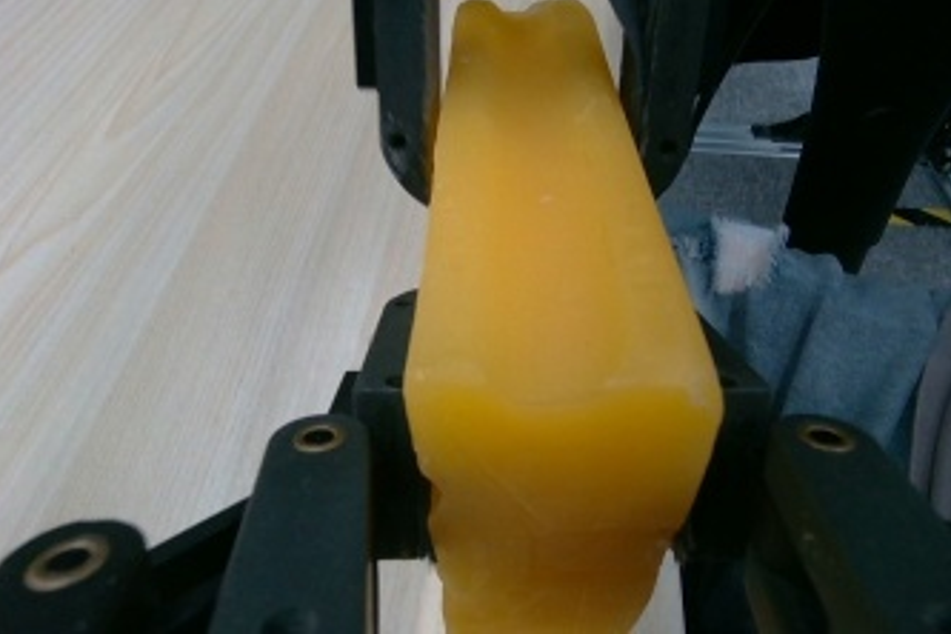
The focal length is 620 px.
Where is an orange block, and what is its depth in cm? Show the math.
Pixel: (549, 321)
Edges: (415, 315), (695, 315)
Size in pixels = 695 - 415 = 280 px
Physical size: about 3.0 cm
Distance from the camera = focal length * physical size / size in pixels = 620 * 3.0 / 280 = 6.6 cm
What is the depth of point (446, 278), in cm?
7.0
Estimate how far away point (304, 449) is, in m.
0.07
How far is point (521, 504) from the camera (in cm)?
6.5
